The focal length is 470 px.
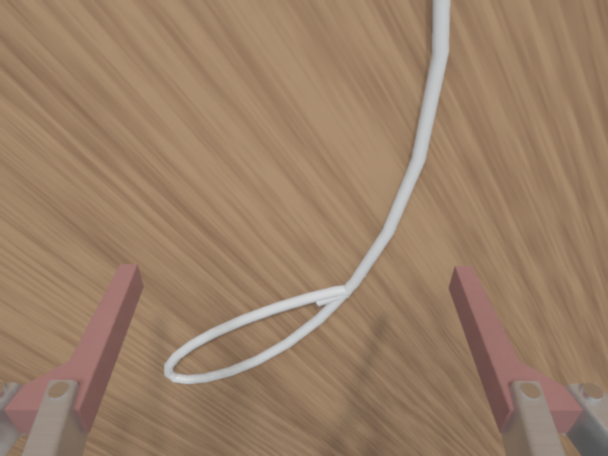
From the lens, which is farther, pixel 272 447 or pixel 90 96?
pixel 272 447

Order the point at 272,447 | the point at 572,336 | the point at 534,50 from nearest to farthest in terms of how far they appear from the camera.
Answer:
the point at 534,50 → the point at 572,336 → the point at 272,447

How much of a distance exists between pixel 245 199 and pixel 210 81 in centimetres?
5.1

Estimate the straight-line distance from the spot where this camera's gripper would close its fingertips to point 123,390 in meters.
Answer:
0.18

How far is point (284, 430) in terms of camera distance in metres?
0.31

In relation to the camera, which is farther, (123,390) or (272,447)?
(272,447)

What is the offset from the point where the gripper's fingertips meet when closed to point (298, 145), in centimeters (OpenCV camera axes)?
(0.0, -4.7, 2.2)

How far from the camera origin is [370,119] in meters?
0.17

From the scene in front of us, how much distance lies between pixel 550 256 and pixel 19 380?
0.965ft

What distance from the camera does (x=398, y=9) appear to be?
147 mm

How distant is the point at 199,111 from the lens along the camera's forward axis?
6.64 inches

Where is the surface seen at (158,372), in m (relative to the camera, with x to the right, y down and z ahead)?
(-0.083, 0.083, 0.270)

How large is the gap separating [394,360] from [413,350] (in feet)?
0.04

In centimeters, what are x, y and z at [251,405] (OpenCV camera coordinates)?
(-3.3, 10.9, 29.1)

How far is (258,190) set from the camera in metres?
0.19

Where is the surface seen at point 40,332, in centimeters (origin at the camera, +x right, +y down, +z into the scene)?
(-13.8, 5.5, 24.8)

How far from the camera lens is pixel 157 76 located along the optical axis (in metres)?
0.16

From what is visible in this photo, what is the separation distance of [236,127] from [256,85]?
18 mm

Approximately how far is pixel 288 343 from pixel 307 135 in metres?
0.12

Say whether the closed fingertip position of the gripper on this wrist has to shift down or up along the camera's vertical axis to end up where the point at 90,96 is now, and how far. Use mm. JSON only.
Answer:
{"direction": "up", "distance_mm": 62}

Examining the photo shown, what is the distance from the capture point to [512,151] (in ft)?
0.58

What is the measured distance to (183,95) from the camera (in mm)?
165

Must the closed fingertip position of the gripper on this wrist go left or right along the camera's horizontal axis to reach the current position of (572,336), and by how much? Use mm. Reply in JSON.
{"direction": "right", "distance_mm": 143}

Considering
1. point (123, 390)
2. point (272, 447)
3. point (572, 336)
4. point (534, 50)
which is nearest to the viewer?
point (534, 50)

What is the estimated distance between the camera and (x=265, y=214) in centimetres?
19.8

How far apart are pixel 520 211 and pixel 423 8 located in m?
0.10
